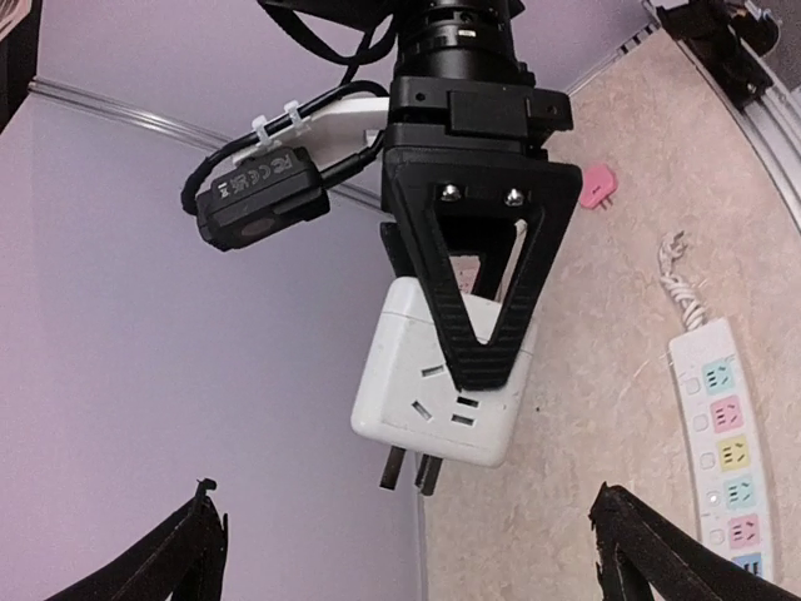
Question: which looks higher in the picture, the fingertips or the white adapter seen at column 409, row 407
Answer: the white adapter seen at column 409, row 407

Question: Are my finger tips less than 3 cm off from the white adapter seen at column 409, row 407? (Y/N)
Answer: N

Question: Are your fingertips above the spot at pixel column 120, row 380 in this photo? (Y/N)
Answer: N

